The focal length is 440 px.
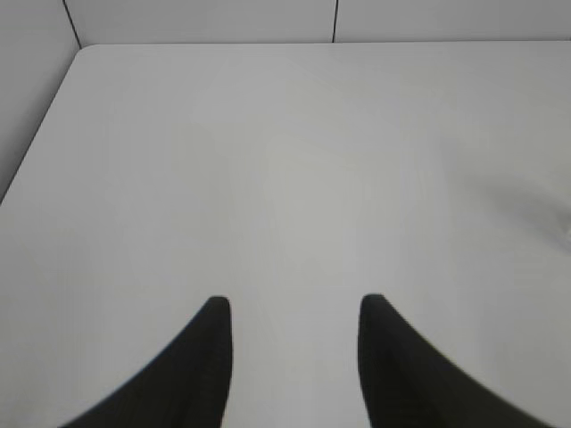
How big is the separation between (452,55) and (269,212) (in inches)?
16.20

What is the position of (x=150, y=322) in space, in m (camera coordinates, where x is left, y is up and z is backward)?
(0.120, -0.109, -0.392)

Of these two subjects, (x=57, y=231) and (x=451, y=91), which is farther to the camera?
(x=451, y=91)

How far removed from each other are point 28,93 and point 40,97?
2.8cm

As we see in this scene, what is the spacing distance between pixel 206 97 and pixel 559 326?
1.619 ft

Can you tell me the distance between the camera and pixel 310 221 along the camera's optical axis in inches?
18.31

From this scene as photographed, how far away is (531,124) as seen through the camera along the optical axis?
1.838 feet

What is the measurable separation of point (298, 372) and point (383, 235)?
164 mm

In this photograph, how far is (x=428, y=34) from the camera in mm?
705

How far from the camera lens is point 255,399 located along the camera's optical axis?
13.63 inches

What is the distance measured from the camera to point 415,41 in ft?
2.334

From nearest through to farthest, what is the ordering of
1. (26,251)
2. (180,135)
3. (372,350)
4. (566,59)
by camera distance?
(372,350), (26,251), (180,135), (566,59)

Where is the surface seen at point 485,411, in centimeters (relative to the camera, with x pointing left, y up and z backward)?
(-3.2, -3.3, -7.0)

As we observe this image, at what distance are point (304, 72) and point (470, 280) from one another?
39.0 centimetres

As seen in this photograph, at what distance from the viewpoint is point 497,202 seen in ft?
1.560

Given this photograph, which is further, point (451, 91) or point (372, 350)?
point (451, 91)

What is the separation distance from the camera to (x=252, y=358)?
368 mm

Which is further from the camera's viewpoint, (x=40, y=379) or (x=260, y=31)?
(x=260, y=31)

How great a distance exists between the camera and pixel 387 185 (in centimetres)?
49.9

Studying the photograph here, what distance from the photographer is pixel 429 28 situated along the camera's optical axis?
0.699 meters

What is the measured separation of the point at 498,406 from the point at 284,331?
1.067ft

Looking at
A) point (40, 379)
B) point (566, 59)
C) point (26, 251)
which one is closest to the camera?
point (40, 379)

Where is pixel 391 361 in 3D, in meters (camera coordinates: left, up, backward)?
(-0.022, -0.034, -0.092)
